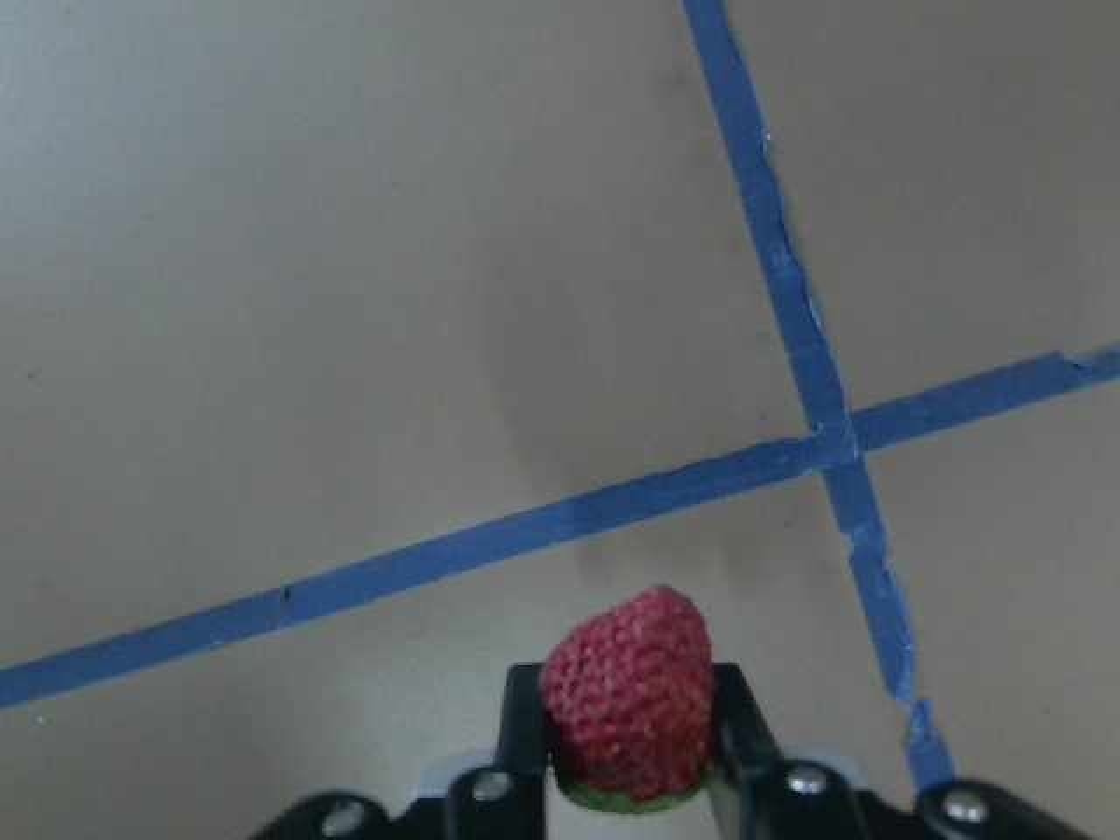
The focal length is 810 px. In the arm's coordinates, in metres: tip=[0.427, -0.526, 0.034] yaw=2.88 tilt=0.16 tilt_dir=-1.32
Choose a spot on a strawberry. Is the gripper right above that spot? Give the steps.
Strawberry: at (627, 686)
Going straight down, the gripper lands at: (623, 715)
Error right in the image ≈ 0.001 m
Error up in the image ≈ 0.013 m
Image right, in the arm's axes = (cos(yaw), sin(yaw)) = (cos(2.88), sin(2.88)) = (-0.966, 0.259)
Image up, in the arm's axes = (-sin(yaw), cos(yaw)) = (-0.259, -0.966)
Move = error right × image right + error up × image up = 0.001 × (-0.966, 0.259) + 0.013 × (-0.259, -0.966) = (-0.004, -0.012) m
New position = tip + move = (0.427, -0.526) + (-0.004, -0.012) = (0.423, -0.538) m
Length of the move = √((-0.004)² + (-0.012)²) = 0.013 m
Lined up (within 0.02 m)? 0.013 < 0.02, so yes
